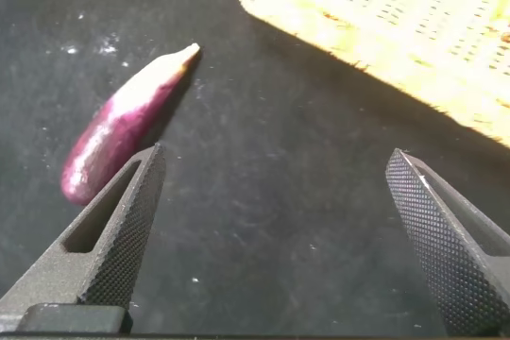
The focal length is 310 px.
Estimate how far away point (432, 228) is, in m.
0.10
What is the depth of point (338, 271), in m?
0.24
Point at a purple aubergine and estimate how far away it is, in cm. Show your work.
Location: (102, 151)
Edges: (67, 197), (175, 53)
Size in the image = √((175 − 67)² + (197 − 53)²) = 180 px
Real size ≈ 15.7 cm
Distance = focal length × real size ÷ size in the image = 310 × 15.7 ÷ 180 = 27.0 cm
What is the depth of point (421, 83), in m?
0.20
